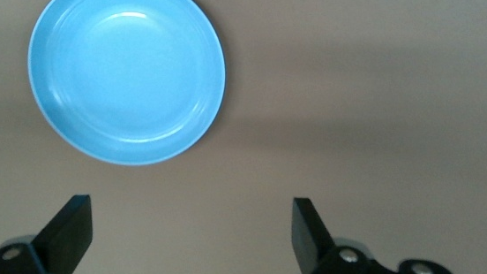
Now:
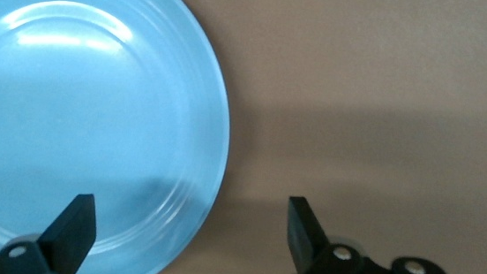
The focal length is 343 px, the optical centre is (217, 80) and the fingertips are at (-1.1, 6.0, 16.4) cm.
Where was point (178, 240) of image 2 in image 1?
[205, 122]
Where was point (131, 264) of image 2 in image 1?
[185, 137]
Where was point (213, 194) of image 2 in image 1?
[221, 99]
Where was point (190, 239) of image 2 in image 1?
[211, 122]
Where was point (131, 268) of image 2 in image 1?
[185, 139]
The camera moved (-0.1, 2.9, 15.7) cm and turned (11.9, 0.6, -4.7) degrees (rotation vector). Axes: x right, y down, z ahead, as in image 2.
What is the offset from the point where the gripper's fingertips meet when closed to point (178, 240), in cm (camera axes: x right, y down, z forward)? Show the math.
Same point in image 1: (205, 122)
Lens distortion: small
Corrected for the turn = (205, 122) rotated by (-11.9, -0.6, 4.7) degrees = (194, 196)
Disparity in y = 196 − 240 = -44 px
Pixels from centre = 196 − 80 = 116 px
Depth = (focal length × move down − pixels from centre × move ahead) / disparity = (343 × 2.9 − 116 × 15.7) / (-44) = (994.7 − 1821.2) / (-44) = -826.5 / (-44) = 18.8 cm
Right of the camera = (x − centre x) × depth / focal length = (178 − 217) × 18.8 / 343 = -2.1 cm
Down from the camera = (y − centre y) × depth / focal length = (240 − 80) × 18.8 / 343 = 8.8 cm
From the fingertips = (right, down, depth) − fingertips = (-2.1, 8.8, 18.8) − (-1.1, 6.0, 16.4) = (-1.0, 2.8, 2.4) cm
Between the fingers? no
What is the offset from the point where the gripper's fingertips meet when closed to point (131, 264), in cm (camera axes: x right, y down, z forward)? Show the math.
Same point in image 1: (185, 137)
Lens distortion: too large to triangulate
Depth by eye ≈ 19.2 cm
Right of the camera = (x − centre x) × depth / focal length = (131 − 217) × 19.2 / 343 = -4.8 cm
Down from the camera = (y − centre y) × depth / focal length = (264 − 80) × 19.2 / 343 = 10.3 cm
From the fingertips = (right, down, depth) − fingertips = (-4.8, 10.3, 19.2) − (-1.1, 6.0, 16.4) = (-3.7, 4.3, 2.8) cm
Between the fingers? no
